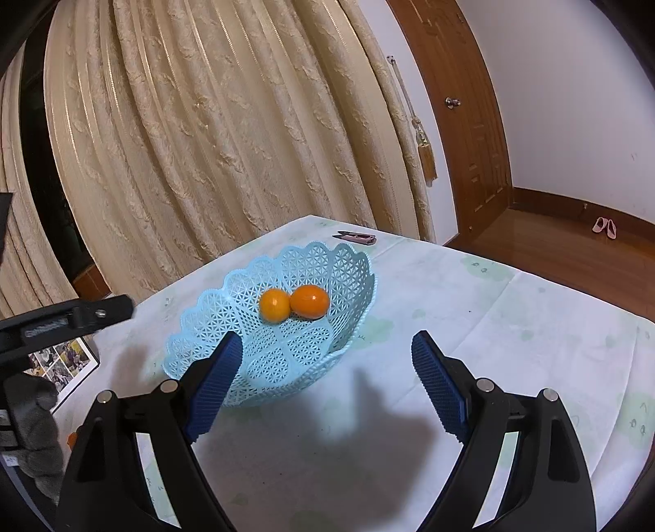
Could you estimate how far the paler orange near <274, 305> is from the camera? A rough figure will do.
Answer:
0.26m
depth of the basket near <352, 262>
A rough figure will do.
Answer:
0.25m
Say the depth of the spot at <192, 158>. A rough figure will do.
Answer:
0.65m
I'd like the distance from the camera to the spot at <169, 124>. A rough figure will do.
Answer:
0.57m
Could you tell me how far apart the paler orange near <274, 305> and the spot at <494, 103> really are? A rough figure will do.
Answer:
2.31m
